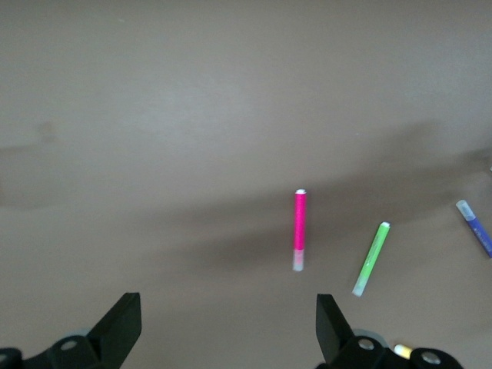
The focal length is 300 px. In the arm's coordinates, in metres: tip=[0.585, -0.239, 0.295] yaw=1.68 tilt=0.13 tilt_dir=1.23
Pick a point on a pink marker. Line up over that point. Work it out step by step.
Pink marker: pixel (300, 218)
Where the gripper would land: (219, 200)
Error right in the picture ≈ 0.128 m
Error up in the picture ≈ -0.034 m
Picture right, in the arm's axes = (cos(yaw), sin(yaw)) = (cos(1.68), sin(1.68)) = (-0.109, 0.994)
Picture up, in the arm's axes = (-sin(yaw), cos(yaw)) = (-0.994, -0.109)
Move = error right * picture right + error up * picture up = 0.128 * (-0.109, 0.994) + (-0.034) * (-0.994, -0.109) = (0.020, 0.131) m
Goal = tip + move = (0.585, -0.239) + (0.020, 0.131) = (0.605, -0.108) m
Length of the move = sqrt(0.020^2 + 0.131^2) = 0.133 m
Lined up to begin with (within 0.02 m)? 0.133 >= 0.02, so no
